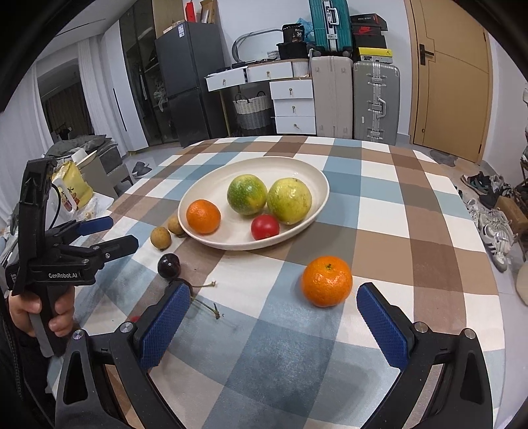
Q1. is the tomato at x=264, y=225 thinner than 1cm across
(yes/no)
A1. No.

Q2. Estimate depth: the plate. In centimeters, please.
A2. 24.8cm.

